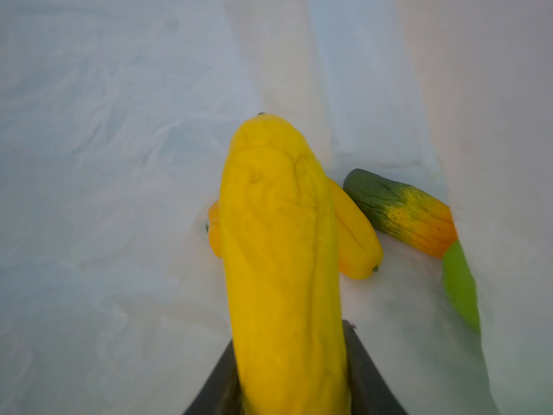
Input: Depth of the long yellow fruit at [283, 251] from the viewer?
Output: 6.9 centimetres
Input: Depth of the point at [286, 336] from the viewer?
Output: 6.6 centimetres
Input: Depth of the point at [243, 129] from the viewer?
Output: 8.6 centimetres
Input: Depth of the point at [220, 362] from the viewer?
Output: 7.4 centimetres
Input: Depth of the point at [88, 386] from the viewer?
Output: 24.9 centimetres
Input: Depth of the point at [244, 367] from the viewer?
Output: 6.8 centimetres
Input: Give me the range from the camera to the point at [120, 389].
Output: 23.7 centimetres
